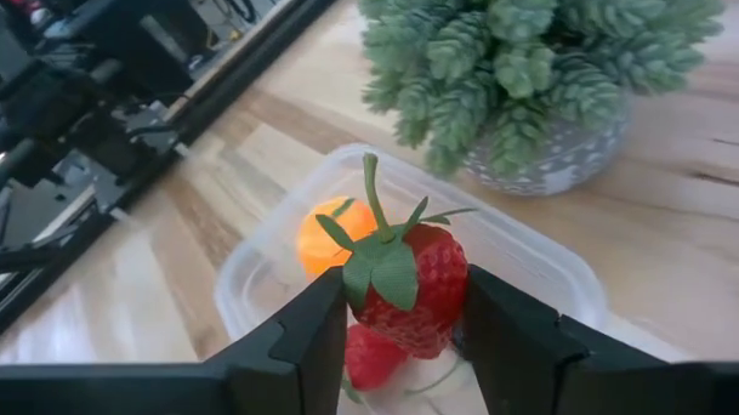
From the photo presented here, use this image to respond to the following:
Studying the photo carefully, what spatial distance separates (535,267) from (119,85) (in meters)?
0.873

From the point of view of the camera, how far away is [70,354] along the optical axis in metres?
0.355

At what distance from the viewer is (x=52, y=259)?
0.456 m

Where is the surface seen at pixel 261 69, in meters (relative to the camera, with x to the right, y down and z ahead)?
(-0.143, -0.182, 0.524)

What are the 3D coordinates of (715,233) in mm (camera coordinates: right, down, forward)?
(147, 11, 168)

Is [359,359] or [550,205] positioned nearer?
[359,359]

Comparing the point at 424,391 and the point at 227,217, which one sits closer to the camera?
the point at 424,391

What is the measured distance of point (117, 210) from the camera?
1.510 ft

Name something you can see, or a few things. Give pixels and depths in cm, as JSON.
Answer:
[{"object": "red strawberry", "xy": [408, 283], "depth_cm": 8.8}]

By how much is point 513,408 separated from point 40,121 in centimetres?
50.3

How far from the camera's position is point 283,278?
0.912ft

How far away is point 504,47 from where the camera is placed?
0.136 meters

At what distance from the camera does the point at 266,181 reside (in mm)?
363

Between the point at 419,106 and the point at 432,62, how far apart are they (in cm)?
1.8

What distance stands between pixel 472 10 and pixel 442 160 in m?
0.058

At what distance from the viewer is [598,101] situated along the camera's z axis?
0.129 meters

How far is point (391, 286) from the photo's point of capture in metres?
0.089

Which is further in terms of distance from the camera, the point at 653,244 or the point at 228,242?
the point at 228,242
